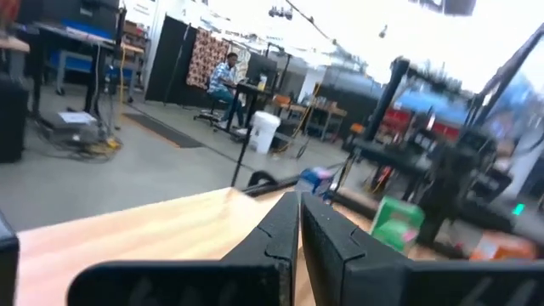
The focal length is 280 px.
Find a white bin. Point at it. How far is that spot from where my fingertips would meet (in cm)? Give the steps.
Where the fingertips would meet: pixel (299, 203), depth ≈ 11.0 cm
White bin: pixel (267, 122), depth ≈ 447.9 cm
Forward = object depth - fingertip depth = 447.9 - 11.0 = 436.9 cm
Right of the fingertips ≈ -12.5 cm
Down from the fingertips ≈ -55.0 cm
Distance = sqrt(forward^2 + right^2 + down^2) = sqrt(436.9^2 + (-12.5)^2 + (-55.0)^2) = 440.5 cm
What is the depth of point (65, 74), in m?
3.774
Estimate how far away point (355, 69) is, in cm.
525.5
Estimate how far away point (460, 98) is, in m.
1.185
